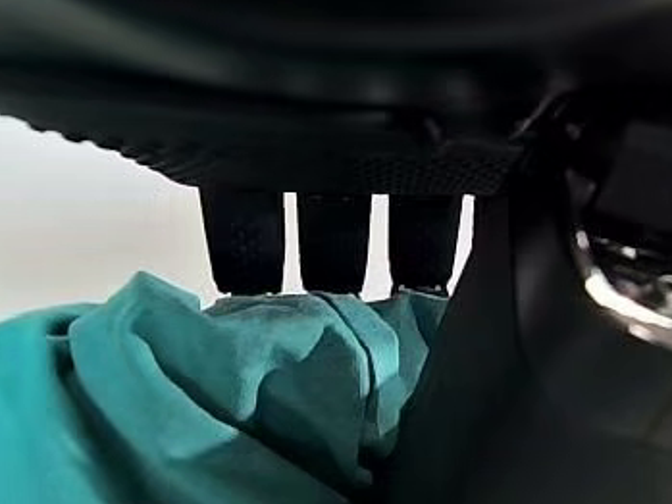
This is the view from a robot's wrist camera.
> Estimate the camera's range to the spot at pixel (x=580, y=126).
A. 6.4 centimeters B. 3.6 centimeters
A. 6.4 centimeters
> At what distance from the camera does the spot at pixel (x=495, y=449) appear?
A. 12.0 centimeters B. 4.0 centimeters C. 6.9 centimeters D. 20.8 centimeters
C. 6.9 centimeters
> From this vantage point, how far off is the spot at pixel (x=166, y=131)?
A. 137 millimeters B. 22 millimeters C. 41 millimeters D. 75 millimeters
D. 75 millimeters
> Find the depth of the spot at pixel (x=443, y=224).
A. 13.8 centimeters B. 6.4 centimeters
A. 13.8 centimeters
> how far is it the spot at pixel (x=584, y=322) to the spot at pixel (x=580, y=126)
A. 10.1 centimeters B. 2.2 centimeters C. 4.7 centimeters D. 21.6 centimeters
B. 2.2 centimeters
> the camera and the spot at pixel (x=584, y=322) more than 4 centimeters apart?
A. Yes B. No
A. Yes
